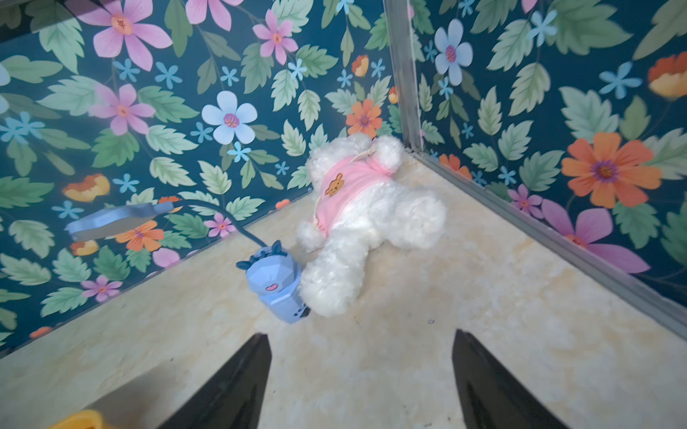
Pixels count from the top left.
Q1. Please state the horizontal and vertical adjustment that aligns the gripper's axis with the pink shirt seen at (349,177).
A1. left 6 millimetres and down 31 millimetres

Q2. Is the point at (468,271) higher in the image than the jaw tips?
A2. yes

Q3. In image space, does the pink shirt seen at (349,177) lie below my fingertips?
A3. no

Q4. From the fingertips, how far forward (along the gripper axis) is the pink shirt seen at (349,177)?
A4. 272 millimetres

